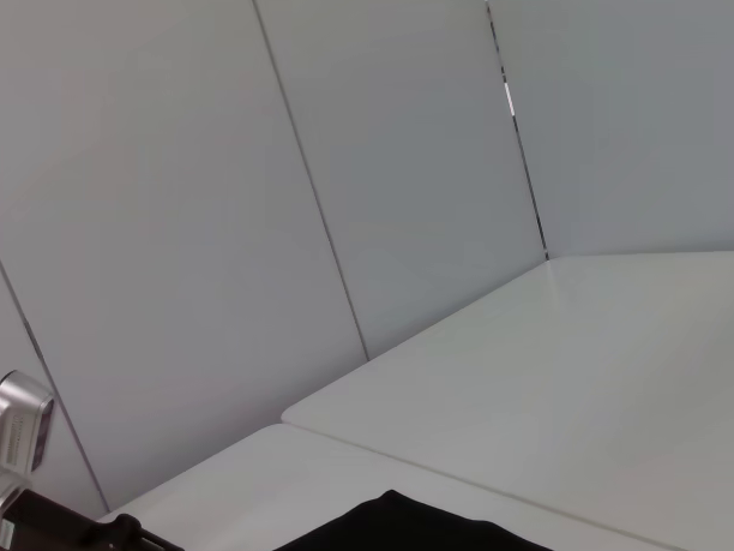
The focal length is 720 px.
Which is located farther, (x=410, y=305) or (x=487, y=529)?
(x=410, y=305)

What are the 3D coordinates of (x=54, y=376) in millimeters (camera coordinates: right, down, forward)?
(-353, 114, 832)

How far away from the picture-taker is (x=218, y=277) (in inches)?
36.38

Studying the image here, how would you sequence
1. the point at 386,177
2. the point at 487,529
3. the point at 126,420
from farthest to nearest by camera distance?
the point at 386,177, the point at 126,420, the point at 487,529

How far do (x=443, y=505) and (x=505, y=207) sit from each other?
66.0 cm

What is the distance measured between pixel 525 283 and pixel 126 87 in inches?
25.31

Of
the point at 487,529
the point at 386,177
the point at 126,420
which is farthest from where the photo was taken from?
the point at 386,177

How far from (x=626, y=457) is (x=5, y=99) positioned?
0.71 m

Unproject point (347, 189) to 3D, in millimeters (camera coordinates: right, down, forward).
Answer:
(-28, -120, 1010)

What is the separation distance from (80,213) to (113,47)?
0.19 m

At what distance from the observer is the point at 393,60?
1033 mm

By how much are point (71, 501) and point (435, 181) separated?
645 millimetres

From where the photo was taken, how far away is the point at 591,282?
3.422ft

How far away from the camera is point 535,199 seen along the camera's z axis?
1.19 metres

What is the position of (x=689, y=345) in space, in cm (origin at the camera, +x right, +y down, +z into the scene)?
(33.5, 7.2, 75.7)

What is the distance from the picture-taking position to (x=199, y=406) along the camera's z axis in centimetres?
92.1

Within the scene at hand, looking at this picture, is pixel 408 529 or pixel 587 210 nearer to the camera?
pixel 408 529

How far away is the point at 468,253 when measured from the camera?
1.14 m

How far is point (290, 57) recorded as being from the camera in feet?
3.12

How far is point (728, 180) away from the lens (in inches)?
37.06

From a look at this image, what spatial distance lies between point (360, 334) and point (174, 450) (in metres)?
0.30

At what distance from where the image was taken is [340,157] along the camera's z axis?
3.283 ft
